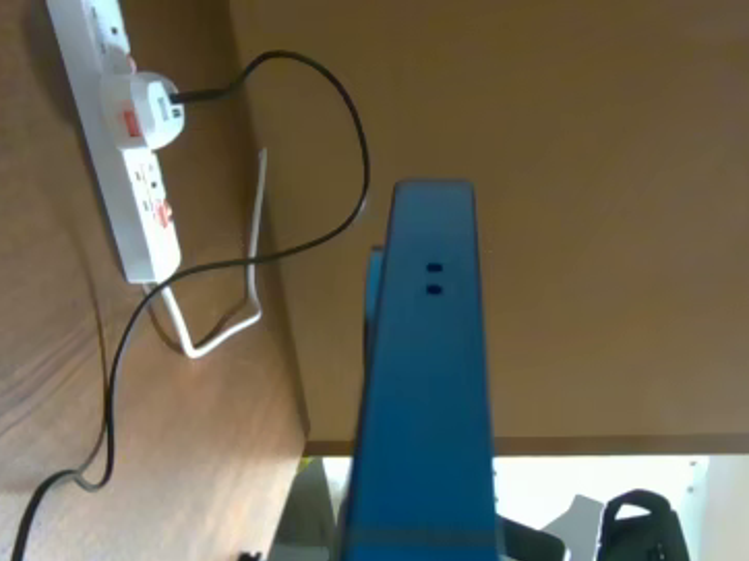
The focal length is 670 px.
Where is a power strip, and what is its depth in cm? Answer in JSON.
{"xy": [154, 249], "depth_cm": 51.8}
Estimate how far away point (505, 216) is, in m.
0.87
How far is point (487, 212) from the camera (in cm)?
87.0
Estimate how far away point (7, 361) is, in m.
0.38
